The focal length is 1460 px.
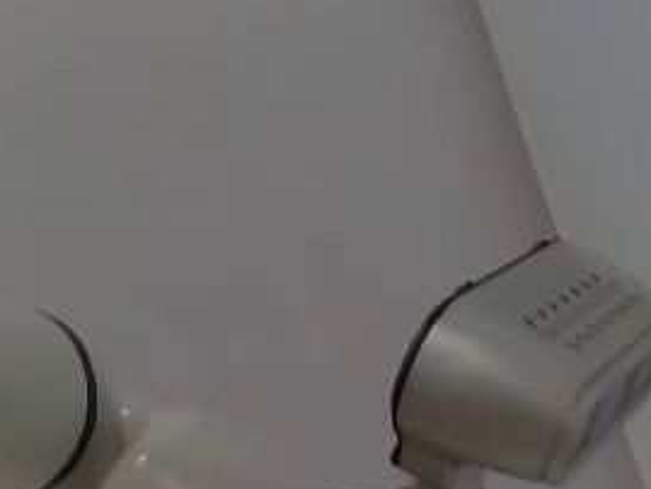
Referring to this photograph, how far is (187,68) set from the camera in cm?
91.0

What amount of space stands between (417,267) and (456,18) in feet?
0.550

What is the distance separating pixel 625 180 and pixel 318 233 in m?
0.194

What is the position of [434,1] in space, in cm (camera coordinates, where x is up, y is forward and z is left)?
(15.9, 95.8, -7.1)

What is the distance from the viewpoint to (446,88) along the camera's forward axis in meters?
0.953

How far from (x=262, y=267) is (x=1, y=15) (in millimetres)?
215

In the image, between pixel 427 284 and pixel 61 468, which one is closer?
pixel 61 468

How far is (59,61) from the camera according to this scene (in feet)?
2.916

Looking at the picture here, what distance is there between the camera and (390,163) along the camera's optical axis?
3.077ft

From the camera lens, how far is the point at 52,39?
88.9 centimetres

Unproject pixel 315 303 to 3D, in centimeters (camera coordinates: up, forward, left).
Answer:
(-3.7, 91.4, 0.6)

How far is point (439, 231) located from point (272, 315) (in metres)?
0.124

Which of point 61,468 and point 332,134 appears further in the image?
point 332,134

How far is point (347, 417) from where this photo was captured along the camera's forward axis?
909mm

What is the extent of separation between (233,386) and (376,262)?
0.120 metres

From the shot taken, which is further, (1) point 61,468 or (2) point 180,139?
(2) point 180,139

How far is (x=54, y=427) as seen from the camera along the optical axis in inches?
15.90

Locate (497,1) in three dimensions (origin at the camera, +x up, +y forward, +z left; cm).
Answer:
(15.5, 93.2, -11.0)

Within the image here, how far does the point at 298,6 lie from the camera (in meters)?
0.934

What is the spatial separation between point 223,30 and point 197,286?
0.162 m

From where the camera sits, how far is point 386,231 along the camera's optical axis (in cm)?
93.1
